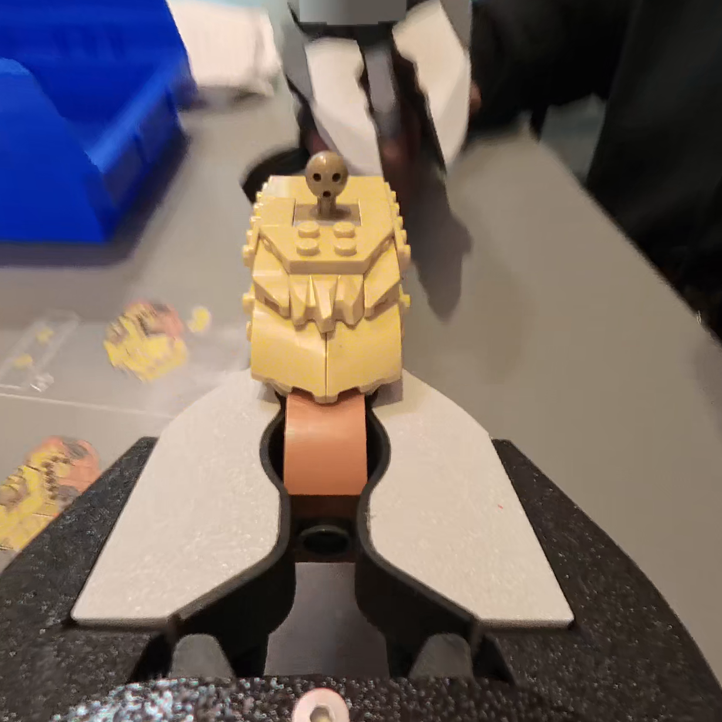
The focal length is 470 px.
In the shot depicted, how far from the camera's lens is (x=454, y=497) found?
3.16 inches

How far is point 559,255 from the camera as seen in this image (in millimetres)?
311

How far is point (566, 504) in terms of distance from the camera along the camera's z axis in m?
0.081

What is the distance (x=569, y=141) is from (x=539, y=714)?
0.524 metres

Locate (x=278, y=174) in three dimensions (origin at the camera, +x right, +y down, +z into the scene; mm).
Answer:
(-50, -109, 290)

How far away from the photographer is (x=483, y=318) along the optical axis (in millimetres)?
266

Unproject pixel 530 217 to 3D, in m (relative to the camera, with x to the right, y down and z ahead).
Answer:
(0.114, -0.094, 0.340)

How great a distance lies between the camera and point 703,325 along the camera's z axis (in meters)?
0.269

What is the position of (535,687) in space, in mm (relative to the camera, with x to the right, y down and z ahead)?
(20, 39, 54)

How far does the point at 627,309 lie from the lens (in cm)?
27.6

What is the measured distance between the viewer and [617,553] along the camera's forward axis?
2.84 inches

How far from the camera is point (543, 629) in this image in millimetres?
61

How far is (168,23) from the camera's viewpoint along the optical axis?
0.388 m
